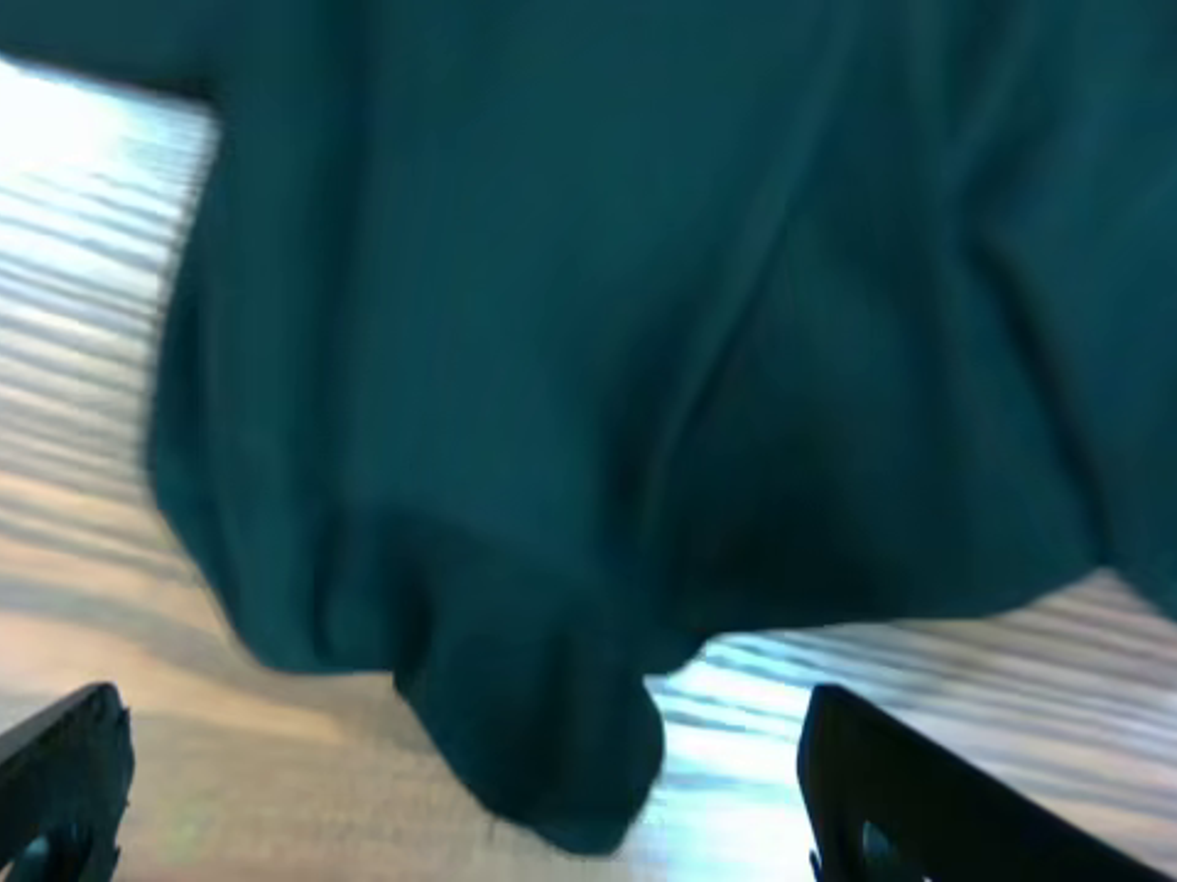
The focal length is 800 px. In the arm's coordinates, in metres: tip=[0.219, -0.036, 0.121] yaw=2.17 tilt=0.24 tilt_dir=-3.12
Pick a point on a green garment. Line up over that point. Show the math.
Green garment: at (712, 317)
Where the gripper would land: (407, 454)
Error right in the picture ~ 0.085 m
Error up in the picture ~ 0.035 m
Picture right, in the arm's axes = (cos(yaw), sin(yaw)) = (cos(2.17), sin(2.17)) = (-0.564, 0.826)
Picture up, in the arm's axes = (-sin(yaw), cos(yaw)) = (-0.826, -0.564)
Move = error right * picture right + error up * picture up = 0.085 * (-0.564, 0.826) + 0.035 * (-0.826, -0.564) = (-0.077, 0.050) m
New position = tip + move = (0.219, -0.036) + (-0.077, 0.050) = (0.142, 0.014) m
Distance to move = sqrt((-0.077)**2 + 0.050**2) = 0.092 m
Lined up to begin with (within 0.02 m)? 0.092 >= 0.02, so no
